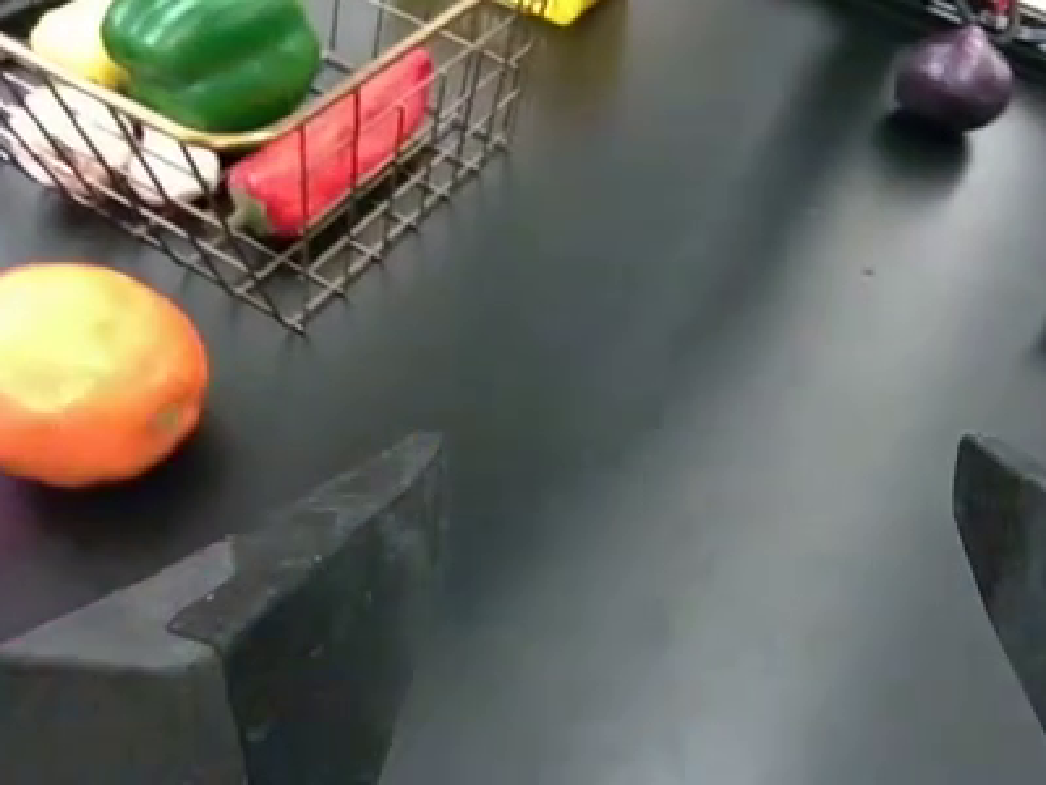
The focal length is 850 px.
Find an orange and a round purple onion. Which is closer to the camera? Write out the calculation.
Orange: pixel (66, 378), depth ≈ 25.0 cm
Round purple onion: pixel (955, 69), depth ≈ 48.4 cm
Depths: 25.0 < 48.4
Closer: orange
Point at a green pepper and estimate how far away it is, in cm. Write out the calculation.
Position in the image: (207, 35)
Endpoints: (129, 84), (298, 0)
Size in the image = sqrt((298 - 129)^2 + (84 - 0)^2) = 189 px
Actual size ≈ 8.2 cm
Distance = focal length * actual size / size in the image = 850 * 8.2 / 189 = 36.9 cm
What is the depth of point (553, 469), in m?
0.328
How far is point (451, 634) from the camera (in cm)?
28.2
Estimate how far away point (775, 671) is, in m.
0.291
